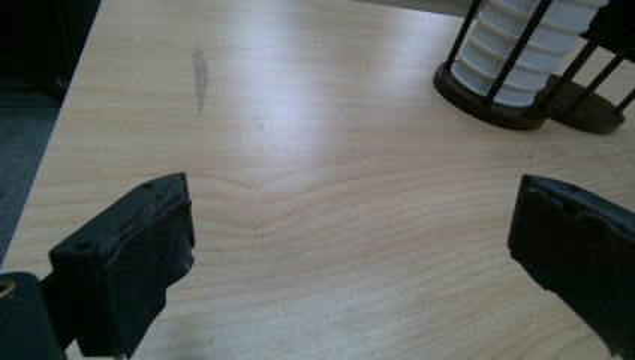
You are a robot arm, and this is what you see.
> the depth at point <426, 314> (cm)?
About 13.3 centimeters
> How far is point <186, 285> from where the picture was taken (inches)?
About 4.8 inches
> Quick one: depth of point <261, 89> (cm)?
About 23.4 centimeters
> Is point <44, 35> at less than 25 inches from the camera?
No
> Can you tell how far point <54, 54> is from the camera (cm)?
About 103.6 centimeters
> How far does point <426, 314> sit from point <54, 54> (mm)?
About 1347 millimeters
